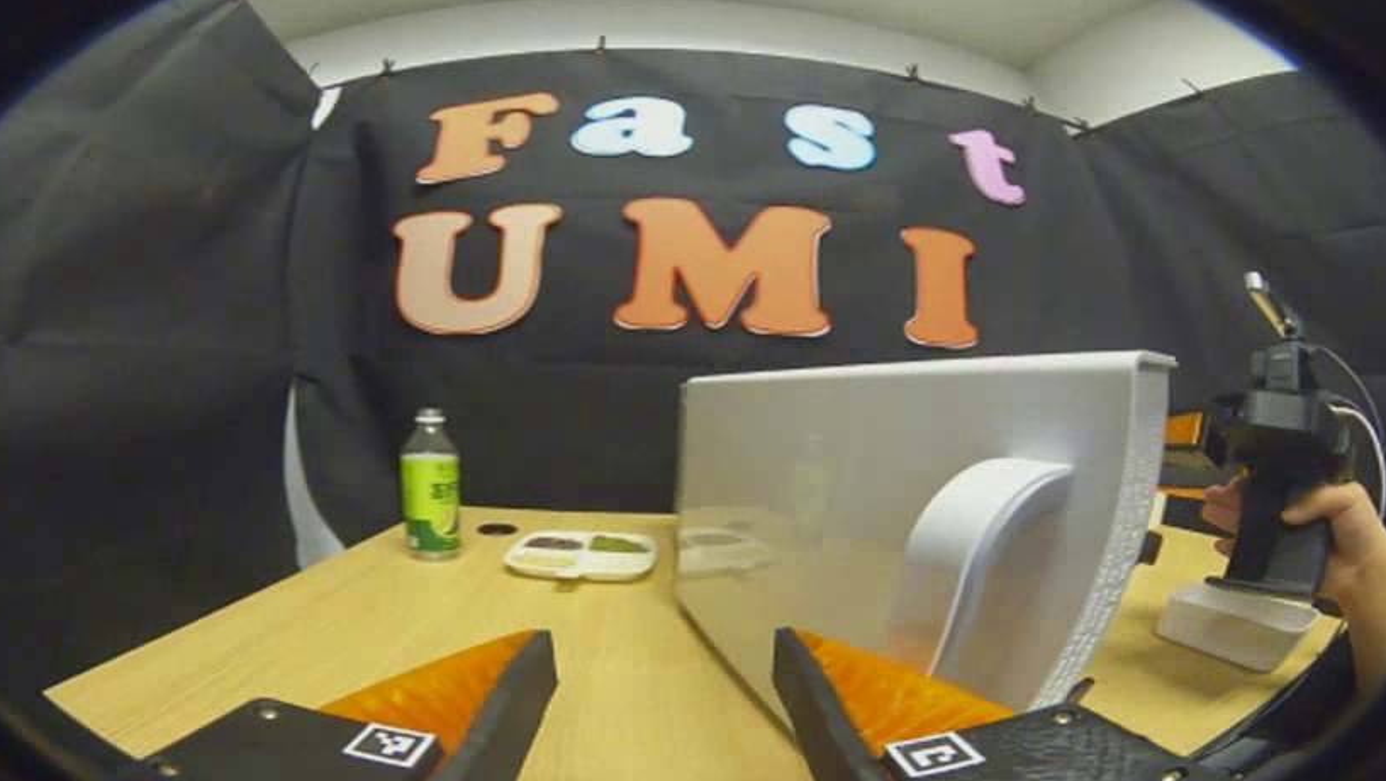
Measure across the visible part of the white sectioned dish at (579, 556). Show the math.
Actual size ≈ 17.4 cm
Opposite edges: (504, 553), (657, 558)
Size in the image = √((657 − 504)² + (558 − 553)²) = 153 px
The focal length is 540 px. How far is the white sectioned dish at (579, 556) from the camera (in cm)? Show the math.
Distance = focal length × actual size ÷ size in the image = 540 × 17.4 ÷ 153 = 61.4 cm
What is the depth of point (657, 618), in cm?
44.6
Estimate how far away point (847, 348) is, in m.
0.87
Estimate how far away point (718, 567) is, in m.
0.36
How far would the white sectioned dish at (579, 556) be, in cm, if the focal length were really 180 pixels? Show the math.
Distance = focal length × actual size ÷ size in the image = 180 × 17.4 ÷ 153 = 20.5 cm
